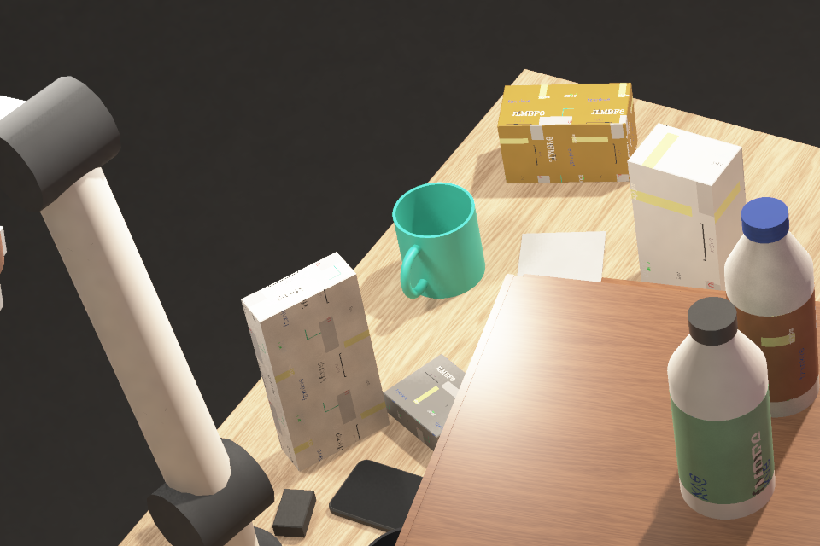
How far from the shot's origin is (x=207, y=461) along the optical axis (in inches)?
83.55

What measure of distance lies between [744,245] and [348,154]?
252.1 centimetres

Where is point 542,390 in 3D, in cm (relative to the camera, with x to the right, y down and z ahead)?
(9.2, 8.1, 170.2)

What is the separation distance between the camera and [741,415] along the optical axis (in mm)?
1530

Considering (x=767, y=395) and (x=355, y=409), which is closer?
(x=767, y=395)

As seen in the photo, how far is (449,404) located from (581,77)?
185.6 cm

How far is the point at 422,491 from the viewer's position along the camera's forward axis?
5.410ft

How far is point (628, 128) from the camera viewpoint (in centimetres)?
255.5

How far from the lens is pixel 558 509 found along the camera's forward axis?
63.78 inches

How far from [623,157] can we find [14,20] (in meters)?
2.18

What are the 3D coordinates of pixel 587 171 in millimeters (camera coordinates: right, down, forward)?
(187, -107, 2587)

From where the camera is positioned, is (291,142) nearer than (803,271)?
No

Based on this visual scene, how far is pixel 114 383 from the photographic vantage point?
3.75 meters

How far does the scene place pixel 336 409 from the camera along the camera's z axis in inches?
91.78

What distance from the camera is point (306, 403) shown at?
2.31 meters

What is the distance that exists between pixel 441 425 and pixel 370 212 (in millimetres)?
1648

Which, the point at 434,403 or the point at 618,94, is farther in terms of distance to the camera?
the point at 618,94

